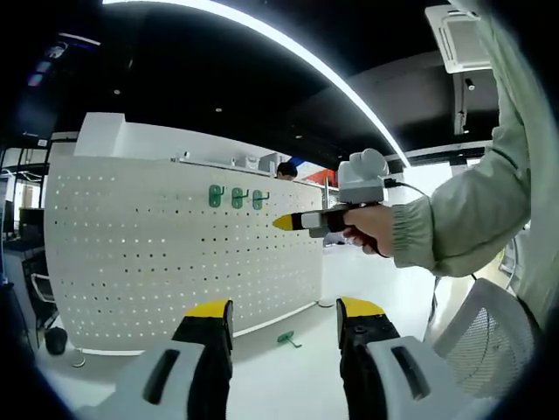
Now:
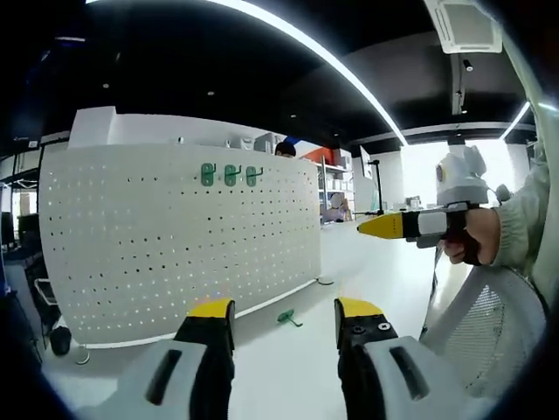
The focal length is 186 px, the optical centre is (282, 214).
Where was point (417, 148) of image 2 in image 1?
[419, 169]
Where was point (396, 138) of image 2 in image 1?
[400, 160]
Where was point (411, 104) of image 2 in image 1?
[415, 125]
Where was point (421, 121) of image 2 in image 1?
[424, 142]
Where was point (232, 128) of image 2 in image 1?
[238, 145]
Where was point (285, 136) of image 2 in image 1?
[289, 157]
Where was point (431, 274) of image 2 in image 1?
[431, 296]
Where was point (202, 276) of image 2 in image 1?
[204, 294]
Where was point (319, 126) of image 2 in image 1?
[323, 147]
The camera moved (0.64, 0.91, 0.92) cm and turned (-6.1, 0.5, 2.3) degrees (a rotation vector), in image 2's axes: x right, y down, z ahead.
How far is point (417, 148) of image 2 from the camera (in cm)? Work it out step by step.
Match in image 1: (419, 169)
Lens distortion: too large to triangulate
Depth: about 415.2 cm
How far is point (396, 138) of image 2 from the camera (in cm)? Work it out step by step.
Match in image 1: (400, 160)
Lens distortion: too large to triangulate
Depth: about 439.4 cm
